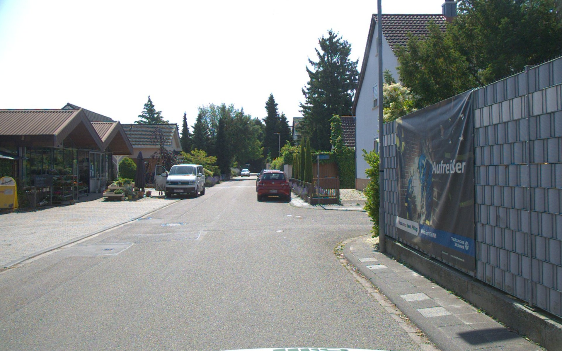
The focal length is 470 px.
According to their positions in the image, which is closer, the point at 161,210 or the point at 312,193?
the point at 161,210

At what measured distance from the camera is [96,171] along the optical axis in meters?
31.3

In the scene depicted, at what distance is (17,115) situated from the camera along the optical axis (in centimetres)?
2483

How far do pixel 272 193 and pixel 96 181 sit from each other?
1354cm

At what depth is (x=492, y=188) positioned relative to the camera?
4.97 m

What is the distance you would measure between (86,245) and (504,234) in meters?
9.02

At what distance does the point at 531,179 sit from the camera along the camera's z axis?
4272 mm

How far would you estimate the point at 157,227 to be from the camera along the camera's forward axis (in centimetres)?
1396

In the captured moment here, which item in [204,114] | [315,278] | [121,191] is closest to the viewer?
[315,278]

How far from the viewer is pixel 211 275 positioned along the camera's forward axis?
711 centimetres

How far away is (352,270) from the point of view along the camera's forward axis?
7.47 m

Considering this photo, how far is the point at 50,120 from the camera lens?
2421cm

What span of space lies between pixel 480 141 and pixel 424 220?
2070 mm

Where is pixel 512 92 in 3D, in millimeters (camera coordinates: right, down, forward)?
(2251, -773, 4567)

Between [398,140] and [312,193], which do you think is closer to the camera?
[398,140]

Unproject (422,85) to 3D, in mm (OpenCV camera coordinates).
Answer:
(2939, -1796, 9825)

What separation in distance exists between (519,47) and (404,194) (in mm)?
4159

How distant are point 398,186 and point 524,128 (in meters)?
4.02

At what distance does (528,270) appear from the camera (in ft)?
14.4

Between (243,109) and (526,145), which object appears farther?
(243,109)

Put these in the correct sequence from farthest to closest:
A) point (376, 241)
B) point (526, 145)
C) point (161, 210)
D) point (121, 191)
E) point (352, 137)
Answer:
1. point (352, 137)
2. point (121, 191)
3. point (161, 210)
4. point (376, 241)
5. point (526, 145)

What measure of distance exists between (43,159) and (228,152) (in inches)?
1860

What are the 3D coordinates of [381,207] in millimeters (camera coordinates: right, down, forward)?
(1918, 590, 8973)
